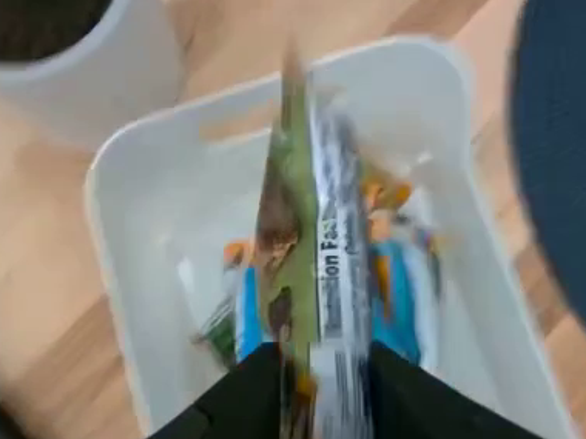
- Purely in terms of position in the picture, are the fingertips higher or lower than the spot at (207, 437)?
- higher
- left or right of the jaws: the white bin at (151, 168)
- left
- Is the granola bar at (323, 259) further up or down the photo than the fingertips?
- up
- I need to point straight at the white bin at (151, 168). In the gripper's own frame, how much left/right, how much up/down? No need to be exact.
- 6 cm left; 3 cm up
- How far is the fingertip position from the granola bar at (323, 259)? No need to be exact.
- approximately 3 cm
